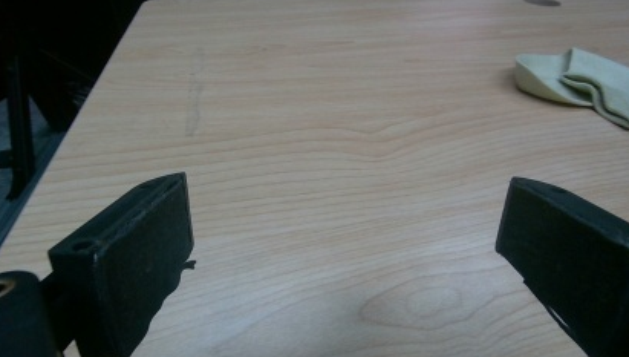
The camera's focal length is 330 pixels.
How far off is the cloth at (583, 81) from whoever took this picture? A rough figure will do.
10 inches.
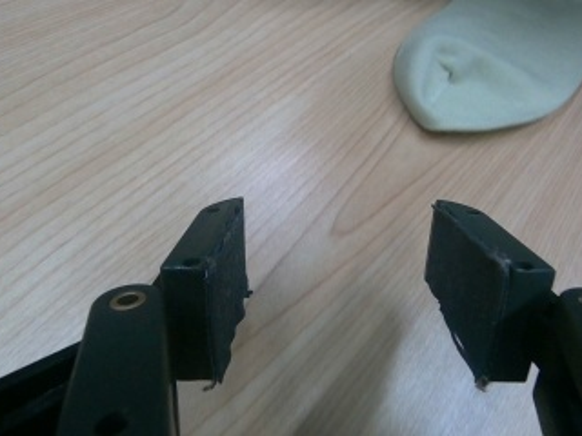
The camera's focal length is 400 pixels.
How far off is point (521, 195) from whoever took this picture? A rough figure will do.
6 inches.
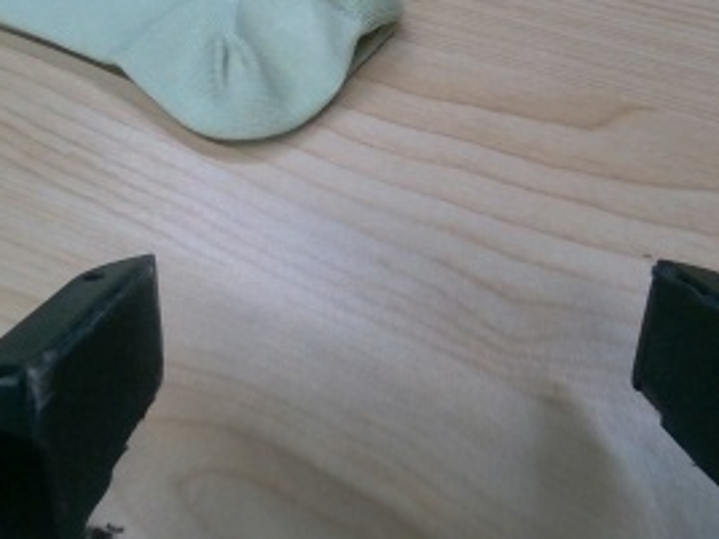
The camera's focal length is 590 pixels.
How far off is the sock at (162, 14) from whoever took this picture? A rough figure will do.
7 inches.
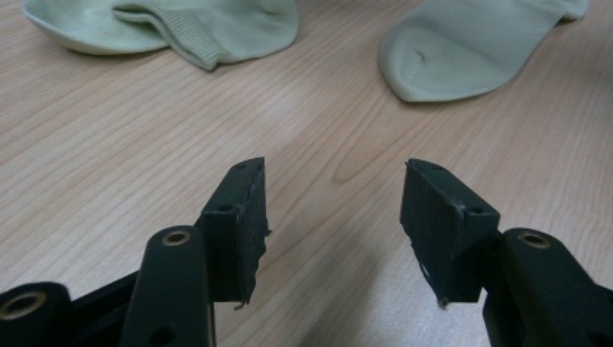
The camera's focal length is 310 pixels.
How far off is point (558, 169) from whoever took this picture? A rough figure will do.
6 inches.
